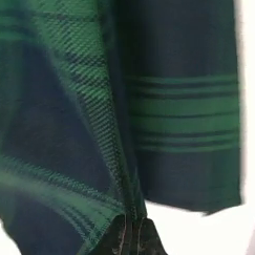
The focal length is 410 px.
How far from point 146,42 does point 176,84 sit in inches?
0.86

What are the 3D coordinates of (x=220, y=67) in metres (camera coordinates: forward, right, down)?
(0.185, 0.042, -0.026)

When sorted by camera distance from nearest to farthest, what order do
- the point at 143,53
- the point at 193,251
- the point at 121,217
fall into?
the point at 121,217
the point at 143,53
the point at 193,251

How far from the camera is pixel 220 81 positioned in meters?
0.19

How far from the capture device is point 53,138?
7.40 inches

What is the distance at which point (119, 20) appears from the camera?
0.575 ft

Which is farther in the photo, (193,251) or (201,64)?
(193,251)

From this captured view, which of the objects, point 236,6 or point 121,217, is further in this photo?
point 236,6

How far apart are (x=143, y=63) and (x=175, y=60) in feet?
0.04

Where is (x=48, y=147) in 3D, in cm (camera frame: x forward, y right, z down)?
(18.9, -3.5, 0.9)

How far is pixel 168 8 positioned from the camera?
0.17m

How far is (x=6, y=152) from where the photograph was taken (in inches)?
7.72

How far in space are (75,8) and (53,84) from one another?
36mm

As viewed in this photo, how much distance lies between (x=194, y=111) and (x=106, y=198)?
0.06m

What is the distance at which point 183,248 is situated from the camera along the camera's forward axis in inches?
10.39

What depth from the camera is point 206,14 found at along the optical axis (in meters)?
0.18

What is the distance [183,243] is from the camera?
0.26 metres
